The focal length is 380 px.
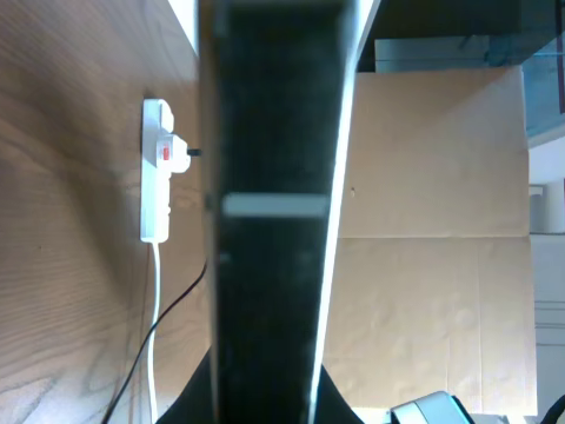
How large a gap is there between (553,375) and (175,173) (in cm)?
341.5

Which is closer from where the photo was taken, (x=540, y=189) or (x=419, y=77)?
(x=419, y=77)

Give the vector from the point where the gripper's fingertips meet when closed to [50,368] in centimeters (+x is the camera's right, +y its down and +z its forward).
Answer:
(-20.0, 10.5, 23.0)

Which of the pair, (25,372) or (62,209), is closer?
(25,372)

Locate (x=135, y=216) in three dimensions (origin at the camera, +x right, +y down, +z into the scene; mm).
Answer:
(-203, 6, 516)

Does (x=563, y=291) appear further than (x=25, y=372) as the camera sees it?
Yes

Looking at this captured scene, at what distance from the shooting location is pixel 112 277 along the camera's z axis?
1.461 ft

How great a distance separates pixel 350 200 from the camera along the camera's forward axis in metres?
0.955

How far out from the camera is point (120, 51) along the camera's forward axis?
18.11 inches

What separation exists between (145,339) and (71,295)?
225 mm

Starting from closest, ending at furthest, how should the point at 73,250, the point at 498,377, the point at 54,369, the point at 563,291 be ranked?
the point at 54,369 → the point at 73,250 → the point at 498,377 → the point at 563,291

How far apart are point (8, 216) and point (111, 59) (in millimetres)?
243

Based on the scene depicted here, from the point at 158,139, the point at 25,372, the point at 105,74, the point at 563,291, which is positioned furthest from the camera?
the point at 563,291

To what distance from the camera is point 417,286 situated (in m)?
0.943

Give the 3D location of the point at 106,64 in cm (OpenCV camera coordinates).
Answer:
(-20.2, -16.9, 42.6)

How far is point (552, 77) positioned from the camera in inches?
117.49

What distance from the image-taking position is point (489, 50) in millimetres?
1062

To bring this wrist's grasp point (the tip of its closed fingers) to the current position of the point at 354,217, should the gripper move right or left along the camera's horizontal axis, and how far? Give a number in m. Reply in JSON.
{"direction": "right", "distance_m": 0.183}

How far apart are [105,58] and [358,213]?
0.681 m

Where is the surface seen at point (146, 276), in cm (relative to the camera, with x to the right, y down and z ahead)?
(-20.4, 9.6, 56.1)

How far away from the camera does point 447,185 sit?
94.3 centimetres

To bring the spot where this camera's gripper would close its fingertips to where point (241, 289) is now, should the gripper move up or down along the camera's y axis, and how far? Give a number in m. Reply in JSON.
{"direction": "up", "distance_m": 0.023}

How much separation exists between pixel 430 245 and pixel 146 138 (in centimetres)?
71.1

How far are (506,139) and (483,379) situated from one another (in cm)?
57.4

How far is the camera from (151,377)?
1.901 ft

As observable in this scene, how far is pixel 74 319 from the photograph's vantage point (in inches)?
14.36

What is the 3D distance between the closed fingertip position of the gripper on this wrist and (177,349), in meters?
0.705
